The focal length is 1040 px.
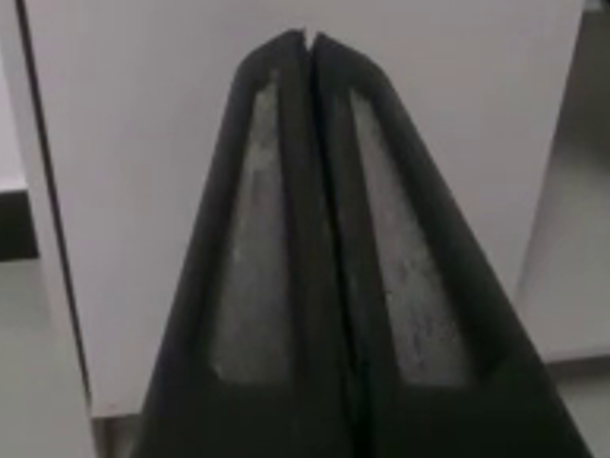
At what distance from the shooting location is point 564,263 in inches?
24.22

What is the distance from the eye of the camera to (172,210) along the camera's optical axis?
424 mm

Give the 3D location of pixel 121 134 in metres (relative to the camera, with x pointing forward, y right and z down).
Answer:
(0.390, -0.071, -0.037)

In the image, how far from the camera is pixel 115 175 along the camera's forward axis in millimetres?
405

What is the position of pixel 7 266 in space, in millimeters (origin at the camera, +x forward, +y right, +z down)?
(740, -215, 26)

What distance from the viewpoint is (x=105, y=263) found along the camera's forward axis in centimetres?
43.6

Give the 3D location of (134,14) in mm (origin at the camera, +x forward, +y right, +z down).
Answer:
(355, -61, -76)

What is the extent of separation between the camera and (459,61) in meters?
0.41

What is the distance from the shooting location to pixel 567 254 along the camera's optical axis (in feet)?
2.04

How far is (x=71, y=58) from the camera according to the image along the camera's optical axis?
1.184 ft

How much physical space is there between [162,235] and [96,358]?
3.16 inches

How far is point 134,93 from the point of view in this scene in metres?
0.38

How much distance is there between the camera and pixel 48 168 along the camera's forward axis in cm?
39.5

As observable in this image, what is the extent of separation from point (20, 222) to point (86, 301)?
0.967 ft
